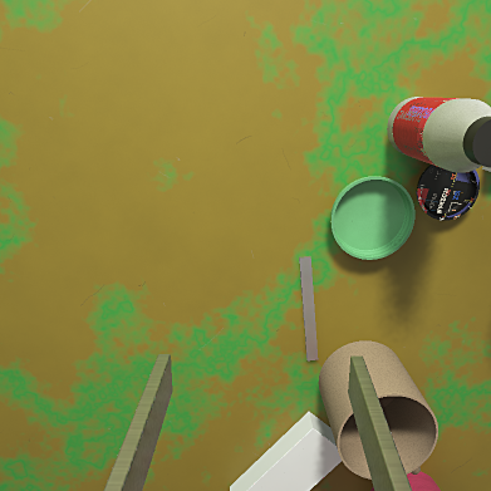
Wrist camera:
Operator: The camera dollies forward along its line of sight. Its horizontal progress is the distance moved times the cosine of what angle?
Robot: approx. 72 deg
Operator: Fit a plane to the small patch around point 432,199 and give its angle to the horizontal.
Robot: approx. 1 deg
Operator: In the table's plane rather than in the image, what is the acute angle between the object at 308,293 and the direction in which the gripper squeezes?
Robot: approx. 84 deg
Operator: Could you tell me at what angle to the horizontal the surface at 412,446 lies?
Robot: approx. 90 deg
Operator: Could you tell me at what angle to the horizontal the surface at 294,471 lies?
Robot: approx. 0 deg
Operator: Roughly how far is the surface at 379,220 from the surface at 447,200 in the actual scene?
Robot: approx. 64 mm
